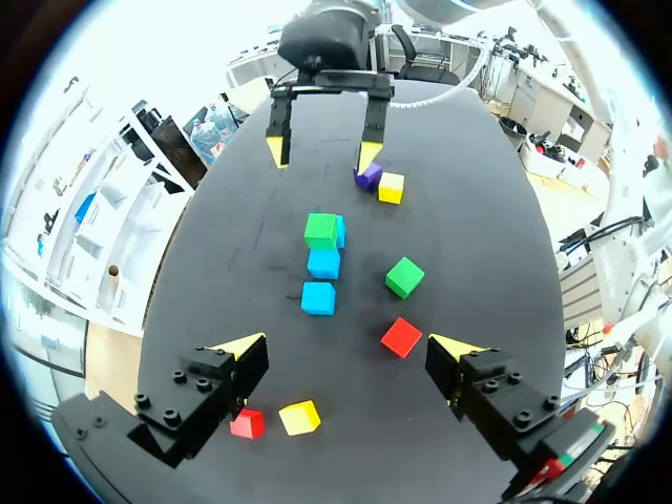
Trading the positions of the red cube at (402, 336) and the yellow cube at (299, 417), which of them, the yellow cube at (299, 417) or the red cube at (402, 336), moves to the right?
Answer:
the yellow cube
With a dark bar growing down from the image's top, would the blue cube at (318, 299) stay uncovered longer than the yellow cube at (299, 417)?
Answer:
no
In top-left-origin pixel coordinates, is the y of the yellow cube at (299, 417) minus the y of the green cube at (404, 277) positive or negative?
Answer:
positive
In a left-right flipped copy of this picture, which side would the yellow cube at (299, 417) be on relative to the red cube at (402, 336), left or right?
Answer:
right
